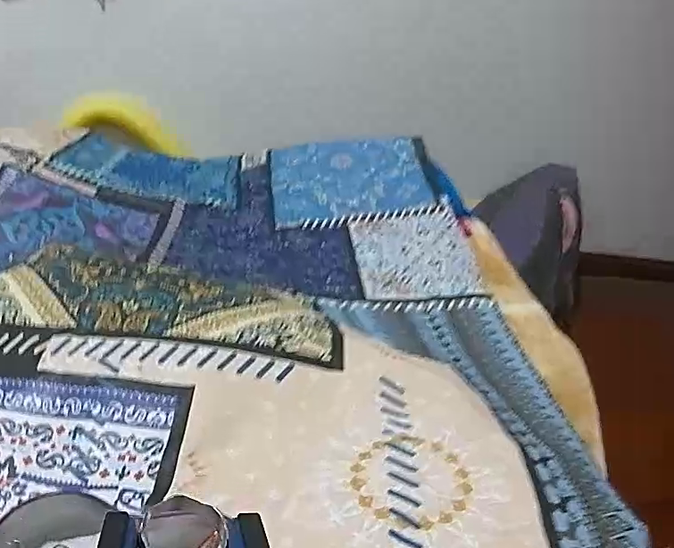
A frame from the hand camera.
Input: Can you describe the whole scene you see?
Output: A colourful patchwork cover with blue, purple, cream and patterned pieces fills much of the view, in front of a plain grey wall. A blurry yellow curved object sits behind it on the left, and a dark object stands on the right near a reddish-brown area. Parts of my gripper show at the bottom edge.
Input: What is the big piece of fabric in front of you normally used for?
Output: It is normally used to cover a bed and keep someone warm.
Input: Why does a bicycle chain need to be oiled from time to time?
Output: Oil reduces friction and helps keep the chain from wearing out and rusting.
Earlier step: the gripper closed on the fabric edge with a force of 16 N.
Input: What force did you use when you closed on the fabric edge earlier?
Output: 16 N
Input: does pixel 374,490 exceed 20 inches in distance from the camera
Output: no
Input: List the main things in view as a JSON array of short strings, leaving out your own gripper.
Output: ["patchwork cover", "yellow curved object", "dark object", "grey wall", "reddish-brown surface"]
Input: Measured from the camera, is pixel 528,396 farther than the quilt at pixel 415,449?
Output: yes
